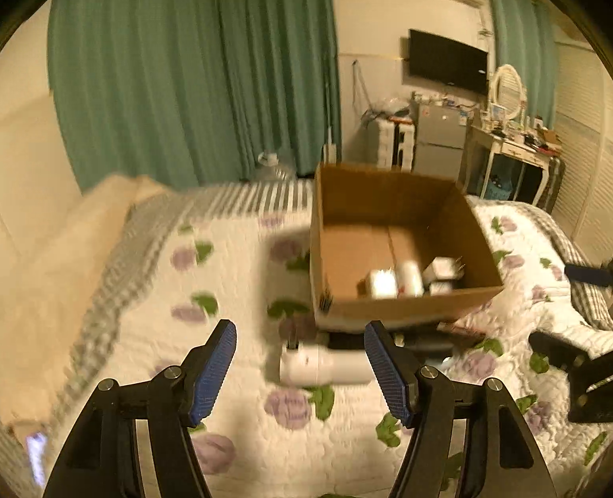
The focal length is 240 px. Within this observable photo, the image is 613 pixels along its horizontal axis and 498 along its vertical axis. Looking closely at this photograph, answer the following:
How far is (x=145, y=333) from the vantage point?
0.748ft

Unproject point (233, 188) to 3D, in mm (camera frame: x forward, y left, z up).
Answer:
(528, 166, 140)

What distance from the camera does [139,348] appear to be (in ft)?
0.710

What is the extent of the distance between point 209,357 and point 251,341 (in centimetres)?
19.9

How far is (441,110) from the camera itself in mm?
1315

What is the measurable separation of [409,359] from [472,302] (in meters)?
0.201

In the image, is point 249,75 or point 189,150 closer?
point 189,150

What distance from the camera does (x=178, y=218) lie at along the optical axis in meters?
0.424

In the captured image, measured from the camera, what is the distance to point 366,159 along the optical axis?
202.2 cm

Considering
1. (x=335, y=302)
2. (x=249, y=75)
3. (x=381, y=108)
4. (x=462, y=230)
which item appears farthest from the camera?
(x=249, y=75)

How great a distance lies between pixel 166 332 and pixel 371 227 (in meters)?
0.333

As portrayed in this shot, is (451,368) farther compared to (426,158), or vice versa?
(426,158)

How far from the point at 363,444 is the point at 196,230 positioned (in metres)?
0.397

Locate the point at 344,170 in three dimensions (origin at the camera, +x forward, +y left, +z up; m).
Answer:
(0.308, -0.051, 0.104)

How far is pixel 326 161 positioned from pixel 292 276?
195.6 centimetres

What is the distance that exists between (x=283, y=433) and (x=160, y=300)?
0.239 metres

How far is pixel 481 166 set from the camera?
1657mm

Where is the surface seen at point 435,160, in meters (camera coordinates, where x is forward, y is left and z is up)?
(1.550, -0.957, 0.662)

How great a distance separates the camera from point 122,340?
0.709ft

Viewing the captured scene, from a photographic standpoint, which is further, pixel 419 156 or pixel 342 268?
pixel 419 156

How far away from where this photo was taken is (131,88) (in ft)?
2.425

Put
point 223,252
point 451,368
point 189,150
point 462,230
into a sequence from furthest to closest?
point 189,150
point 223,252
point 462,230
point 451,368

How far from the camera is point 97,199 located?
466mm
